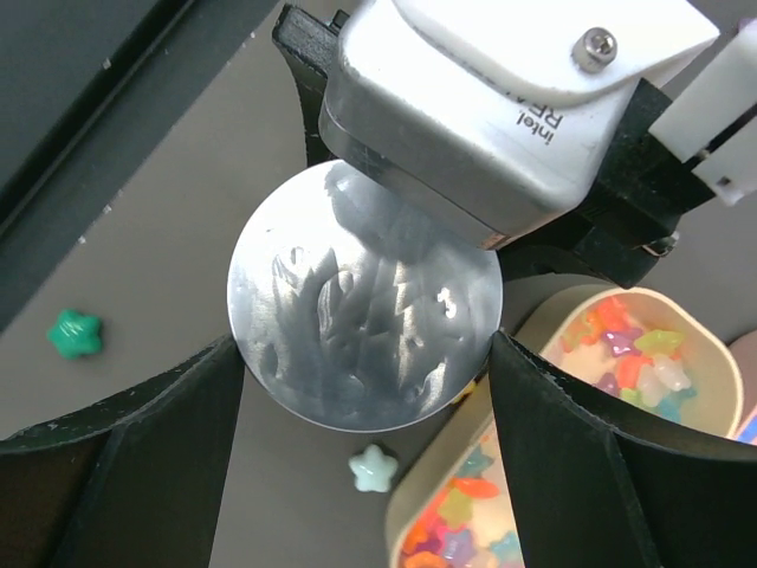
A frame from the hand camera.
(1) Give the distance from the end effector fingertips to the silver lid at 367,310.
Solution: 1.8cm
